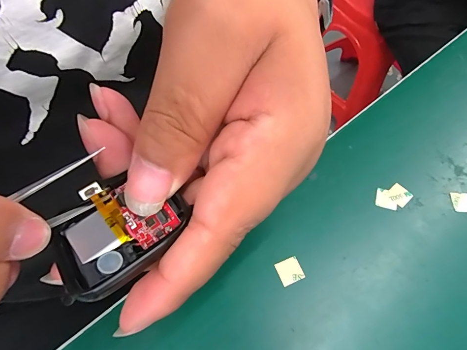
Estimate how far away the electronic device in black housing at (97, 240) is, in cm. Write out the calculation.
Edge pixels: (62, 287), (190, 207)
Physical size ≈ 5.1 cm
Apparent size = √((190 - 62)² + (287 - 207)²) = 151 px
Focal length ≈ 310 px
Distance = focal length · physical size / apparent size = 310 · 5.1 / 151 = 10.5 cm
